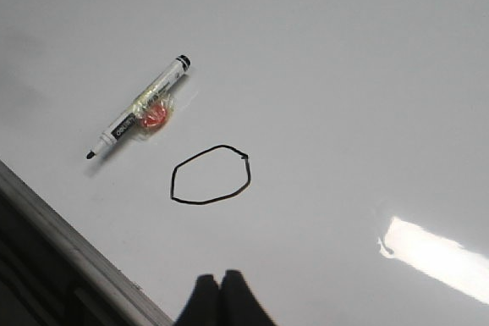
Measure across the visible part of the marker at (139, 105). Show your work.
True size ≈ 13.9 cm
Edge pixels: (88, 158), (187, 57)
Size in pixels = √((187 - 88)² + (158 - 57)²) = 141 px
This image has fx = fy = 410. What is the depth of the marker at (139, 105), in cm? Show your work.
Depth = focal length × true size / size in pixels = 410 × 13.9 / 141 = 40.4 cm
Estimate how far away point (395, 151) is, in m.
0.327
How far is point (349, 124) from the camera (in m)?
0.351
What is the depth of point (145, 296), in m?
0.323
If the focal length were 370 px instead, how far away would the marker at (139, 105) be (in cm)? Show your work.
Depth = focal length × true size / size in pixels = 370 × 13.9 / 141 = 36.5 cm
